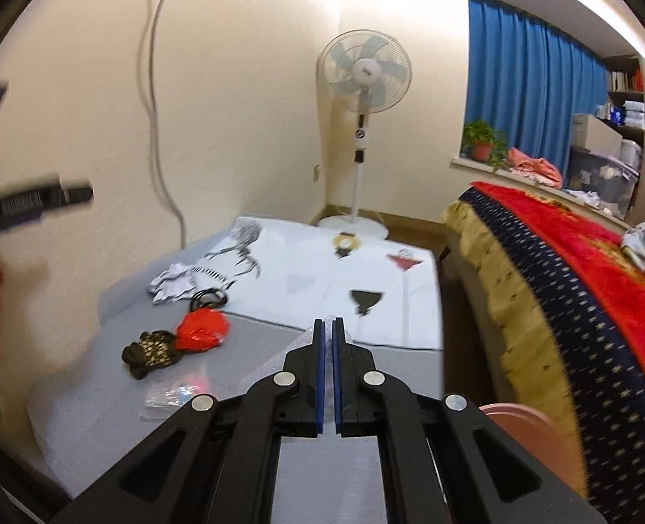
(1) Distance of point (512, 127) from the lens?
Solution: I'd estimate 154.6 centimeters.
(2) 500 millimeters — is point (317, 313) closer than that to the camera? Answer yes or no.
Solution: yes
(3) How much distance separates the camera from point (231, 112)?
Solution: Around 51.3 centimeters.
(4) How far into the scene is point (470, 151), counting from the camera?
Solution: Roughly 146.5 centimeters from the viewpoint.
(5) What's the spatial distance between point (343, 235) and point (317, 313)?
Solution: About 25.1 centimeters, straight-line.
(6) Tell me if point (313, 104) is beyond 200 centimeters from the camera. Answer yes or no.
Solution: no
